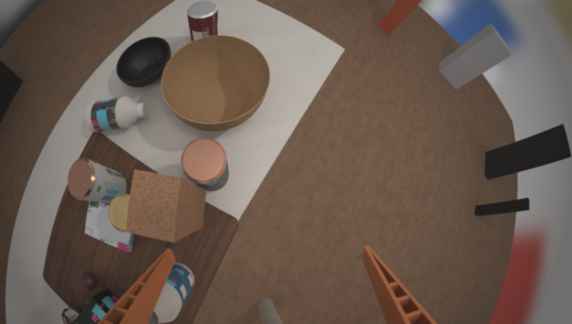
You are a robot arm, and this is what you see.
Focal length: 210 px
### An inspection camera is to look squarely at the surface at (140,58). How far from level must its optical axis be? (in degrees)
45°

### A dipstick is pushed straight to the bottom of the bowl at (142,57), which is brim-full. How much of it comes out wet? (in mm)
56 millimetres

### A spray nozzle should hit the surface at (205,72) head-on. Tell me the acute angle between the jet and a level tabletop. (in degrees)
40°

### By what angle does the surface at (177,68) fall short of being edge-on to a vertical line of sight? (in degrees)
11°

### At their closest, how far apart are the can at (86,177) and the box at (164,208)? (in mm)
114 millimetres

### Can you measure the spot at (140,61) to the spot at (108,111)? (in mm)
167 millimetres

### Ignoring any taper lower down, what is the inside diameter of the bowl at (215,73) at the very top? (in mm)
189 millimetres

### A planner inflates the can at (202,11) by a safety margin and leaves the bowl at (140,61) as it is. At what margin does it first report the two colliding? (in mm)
54 millimetres

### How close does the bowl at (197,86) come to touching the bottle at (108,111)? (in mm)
63 millimetres

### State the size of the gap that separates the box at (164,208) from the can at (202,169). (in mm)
4 millimetres

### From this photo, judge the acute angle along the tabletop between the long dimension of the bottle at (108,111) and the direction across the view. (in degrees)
6°

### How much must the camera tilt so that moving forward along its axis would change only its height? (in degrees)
19°

